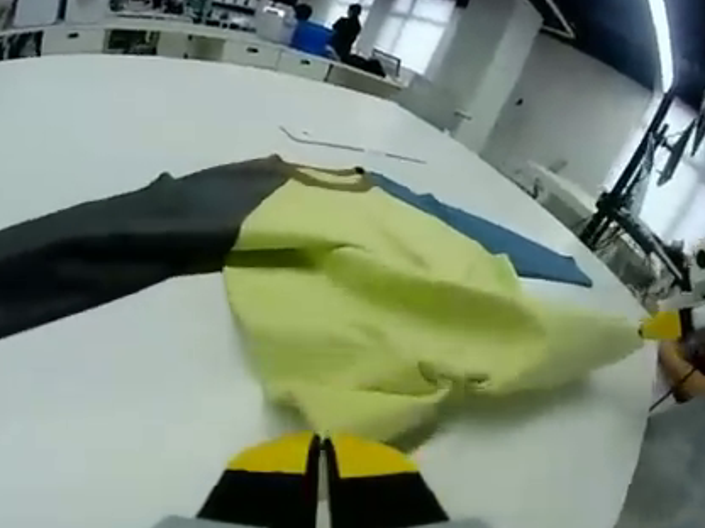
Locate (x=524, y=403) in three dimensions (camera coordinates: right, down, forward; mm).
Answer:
(133, 103, 234)

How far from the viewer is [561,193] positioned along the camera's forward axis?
2037mm

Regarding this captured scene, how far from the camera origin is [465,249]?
0.384 m

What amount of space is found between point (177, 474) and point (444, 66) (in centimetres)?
488.1

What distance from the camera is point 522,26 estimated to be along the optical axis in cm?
331.1

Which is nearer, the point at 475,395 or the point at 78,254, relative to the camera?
the point at 78,254

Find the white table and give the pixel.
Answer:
[14,447]

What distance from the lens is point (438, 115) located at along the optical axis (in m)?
2.855

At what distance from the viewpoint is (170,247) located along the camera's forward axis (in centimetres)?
20.1

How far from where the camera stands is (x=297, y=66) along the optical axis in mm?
2210

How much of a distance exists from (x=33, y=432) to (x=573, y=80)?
18.028 ft

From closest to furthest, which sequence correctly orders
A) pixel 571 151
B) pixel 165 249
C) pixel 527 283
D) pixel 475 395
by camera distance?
pixel 165 249
pixel 475 395
pixel 527 283
pixel 571 151

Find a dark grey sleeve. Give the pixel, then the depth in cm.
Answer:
[14,288], 13.3 cm

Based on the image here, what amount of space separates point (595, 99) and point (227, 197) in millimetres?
5161

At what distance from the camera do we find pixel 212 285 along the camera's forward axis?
21.1cm

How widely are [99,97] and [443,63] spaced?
181.01 inches

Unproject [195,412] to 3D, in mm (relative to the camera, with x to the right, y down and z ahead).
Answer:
(-72, 68, 144)

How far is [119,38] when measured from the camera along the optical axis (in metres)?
3.053

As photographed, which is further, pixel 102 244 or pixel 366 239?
pixel 366 239
